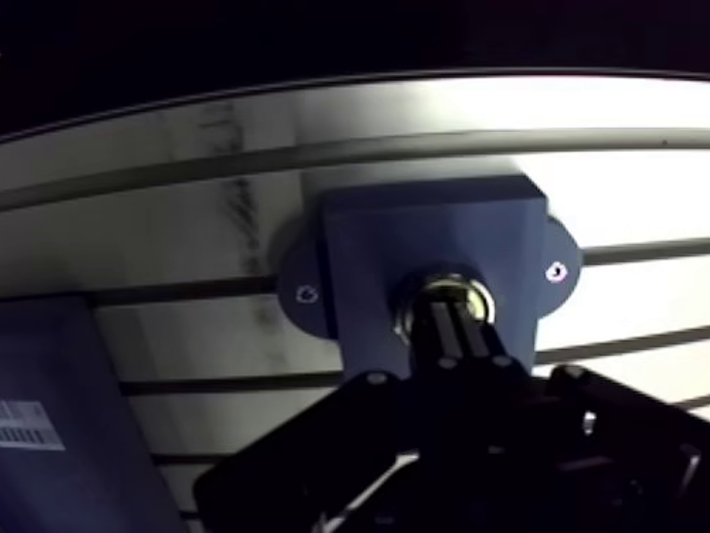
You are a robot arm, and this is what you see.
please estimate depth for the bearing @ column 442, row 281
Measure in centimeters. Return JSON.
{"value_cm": 17.8}
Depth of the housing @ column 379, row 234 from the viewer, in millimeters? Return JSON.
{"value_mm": 177}
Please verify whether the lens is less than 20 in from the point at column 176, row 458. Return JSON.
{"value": true}
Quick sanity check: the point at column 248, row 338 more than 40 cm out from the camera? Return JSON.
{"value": false}
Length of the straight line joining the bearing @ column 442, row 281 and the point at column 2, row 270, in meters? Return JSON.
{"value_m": 0.190}
